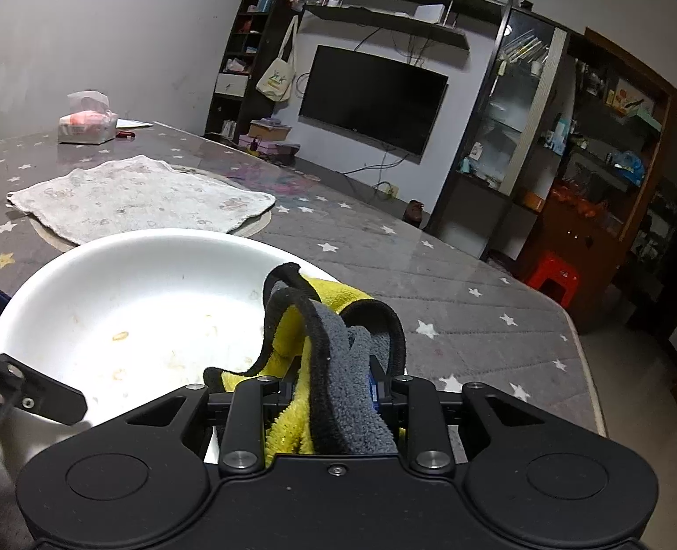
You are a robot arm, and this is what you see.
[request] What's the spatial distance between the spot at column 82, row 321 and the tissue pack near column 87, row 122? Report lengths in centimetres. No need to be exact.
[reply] About 57 cm.
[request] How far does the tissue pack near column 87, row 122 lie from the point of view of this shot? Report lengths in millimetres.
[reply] 457 mm or so.
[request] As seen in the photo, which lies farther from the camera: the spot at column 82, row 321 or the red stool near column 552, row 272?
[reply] I think the red stool near column 552, row 272.
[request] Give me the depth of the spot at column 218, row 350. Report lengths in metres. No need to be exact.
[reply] It's roughly 0.19 m from the lens.
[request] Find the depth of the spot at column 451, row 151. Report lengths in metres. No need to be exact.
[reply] I'd estimate 2.04 m.
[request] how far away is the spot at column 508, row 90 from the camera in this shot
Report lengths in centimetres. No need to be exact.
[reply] Around 151 cm.
